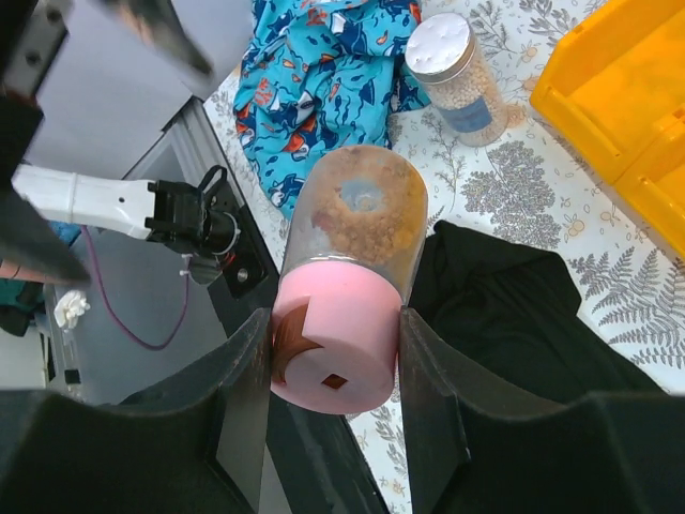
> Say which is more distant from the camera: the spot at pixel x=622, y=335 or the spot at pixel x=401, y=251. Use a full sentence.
Of the spot at pixel x=622, y=335 and the spot at pixel x=401, y=251, the more remote from the camera is the spot at pixel x=622, y=335.
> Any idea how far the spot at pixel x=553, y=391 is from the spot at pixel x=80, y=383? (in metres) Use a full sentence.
Between the spot at pixel x=553, y=391 and the spot at pixel x=80, y=383, the distance is 0.83 meters.
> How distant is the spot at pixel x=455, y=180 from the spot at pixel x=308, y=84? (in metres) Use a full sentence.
The spot at pixel x=455, y=180 lies at a distance from the spot at pixel x=308, y=84 of about 0.23 meters.
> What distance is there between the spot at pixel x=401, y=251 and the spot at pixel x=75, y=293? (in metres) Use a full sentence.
The segment joining the spot at pixel x=401, y=251 and the spot at pixel x=75, y=293 has a length of 0.90 meters.
